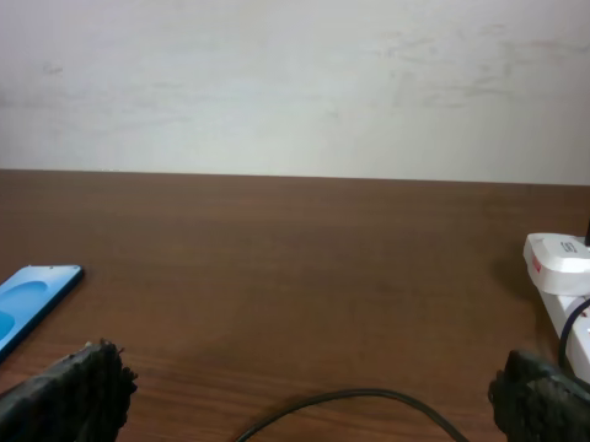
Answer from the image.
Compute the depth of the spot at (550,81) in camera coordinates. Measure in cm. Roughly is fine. 50 centimeters
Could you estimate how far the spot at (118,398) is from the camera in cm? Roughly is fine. 9 centimeters
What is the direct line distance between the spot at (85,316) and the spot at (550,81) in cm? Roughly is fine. 61 centimeters
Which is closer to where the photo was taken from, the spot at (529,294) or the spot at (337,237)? the spot at (529,294)
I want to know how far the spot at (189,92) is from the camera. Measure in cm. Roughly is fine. 63 centimeters
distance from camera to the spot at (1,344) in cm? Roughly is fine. 35 centimeters
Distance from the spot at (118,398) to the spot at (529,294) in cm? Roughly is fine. 38 centimeters
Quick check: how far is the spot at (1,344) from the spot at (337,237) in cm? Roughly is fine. 34 centimeters
